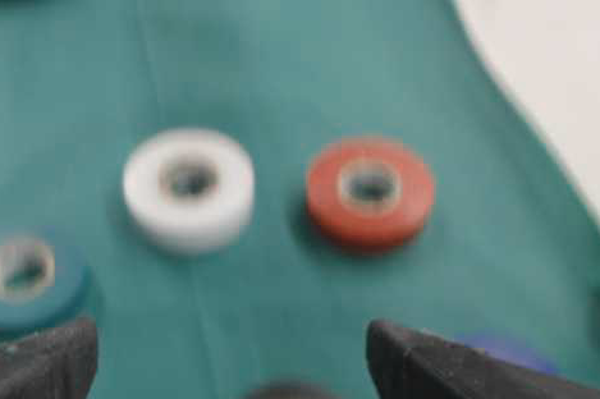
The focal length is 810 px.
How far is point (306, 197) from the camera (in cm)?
49.5
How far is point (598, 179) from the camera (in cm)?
50.1
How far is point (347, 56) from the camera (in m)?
0.57
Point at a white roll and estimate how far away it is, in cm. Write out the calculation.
Pixel: (189, 178)
Edges: (124, 191), (252, 191)
Size in the image = 252 - 124 = 128 px
Real size ~ 7.4 cm
Distance = focal length * real size / size in the image = 810 * 7.4 / 128 = 46.8 cm
